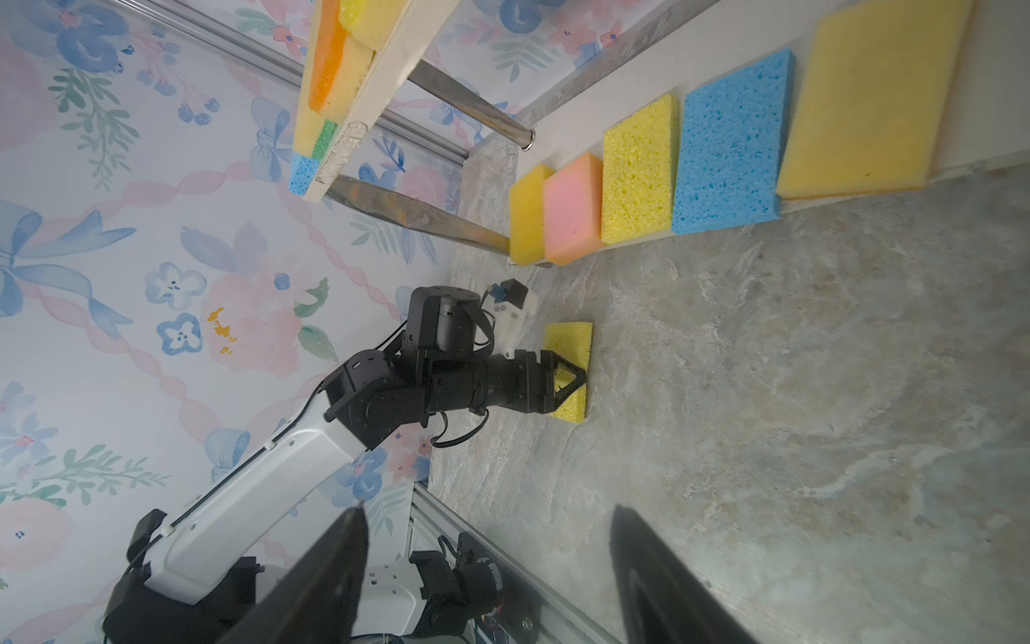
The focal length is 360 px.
What depth does the camera see the pale yellow sponge at (x=641, y=141) at? I need it in cm.
36.2
Report the longest visible dimension of the pale yellow sponge at (x=641, y=141). I need it in cm.
12.6
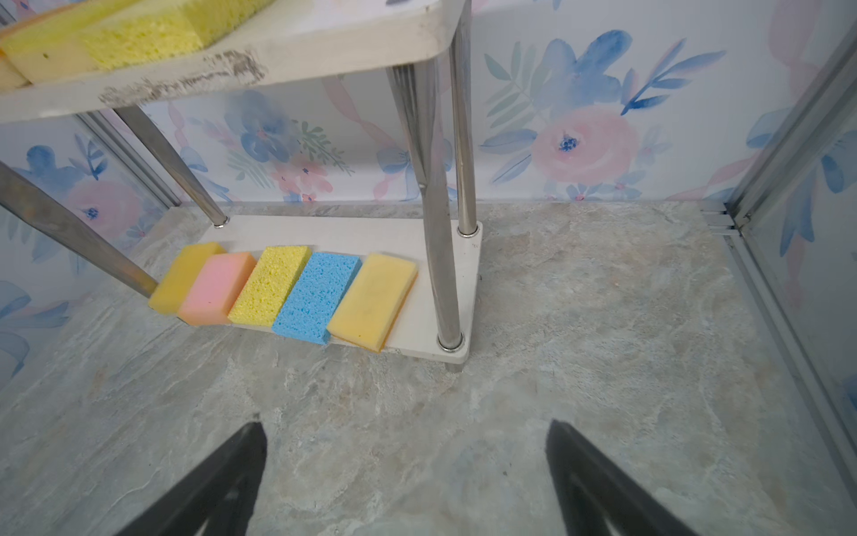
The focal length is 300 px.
What depth does the camera see the pale yellow sponge at (x=281, y=263) at? I need it in cm.
44.3
